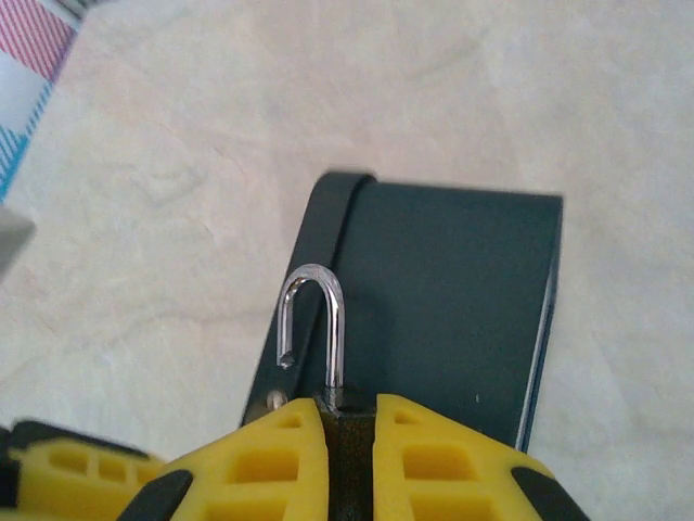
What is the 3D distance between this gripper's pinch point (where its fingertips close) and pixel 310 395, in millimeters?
32

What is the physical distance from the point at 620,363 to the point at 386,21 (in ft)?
0.92

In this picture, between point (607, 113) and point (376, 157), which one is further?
point (376, 157)

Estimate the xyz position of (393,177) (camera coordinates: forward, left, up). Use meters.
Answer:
(0.280, -0.034, 0.055)

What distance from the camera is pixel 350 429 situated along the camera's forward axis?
78 mm

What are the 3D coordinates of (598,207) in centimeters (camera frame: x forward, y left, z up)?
(22.1, -13.4, 2.8)

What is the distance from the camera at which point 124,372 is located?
0.34m

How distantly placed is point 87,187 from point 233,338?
0.27 metres

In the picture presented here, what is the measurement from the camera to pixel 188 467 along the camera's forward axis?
0.06 m

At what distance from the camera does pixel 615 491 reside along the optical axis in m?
0.18

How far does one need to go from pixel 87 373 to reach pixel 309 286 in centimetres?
31.9

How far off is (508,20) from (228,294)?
0.878ft

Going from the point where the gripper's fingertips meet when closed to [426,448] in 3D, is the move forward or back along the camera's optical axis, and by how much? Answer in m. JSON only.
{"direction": "back", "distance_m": 0.023}

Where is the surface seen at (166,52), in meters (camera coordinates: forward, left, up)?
(0.447, 0.185, 0.221)

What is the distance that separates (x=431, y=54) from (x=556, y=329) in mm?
202

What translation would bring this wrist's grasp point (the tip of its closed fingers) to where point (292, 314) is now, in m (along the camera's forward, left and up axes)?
(0.030, 0.016, 0.020)

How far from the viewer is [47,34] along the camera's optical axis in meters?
0.58

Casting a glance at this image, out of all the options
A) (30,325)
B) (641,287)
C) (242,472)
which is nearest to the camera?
(242,472)

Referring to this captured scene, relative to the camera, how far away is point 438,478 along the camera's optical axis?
7.1 centimetres

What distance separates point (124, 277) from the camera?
1.216 feet

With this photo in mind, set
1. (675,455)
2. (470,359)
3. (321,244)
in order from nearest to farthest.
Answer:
(470,359), (321,244), (675,455)

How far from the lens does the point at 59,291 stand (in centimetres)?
40.8

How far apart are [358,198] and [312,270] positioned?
0.120ft

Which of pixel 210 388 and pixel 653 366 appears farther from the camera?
pixel 210 388

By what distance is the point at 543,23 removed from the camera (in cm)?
26.5

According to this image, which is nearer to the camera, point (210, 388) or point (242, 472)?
point (242, 472)

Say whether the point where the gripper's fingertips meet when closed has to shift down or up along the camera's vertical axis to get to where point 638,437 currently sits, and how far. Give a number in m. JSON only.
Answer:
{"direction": "down", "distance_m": 0.043}
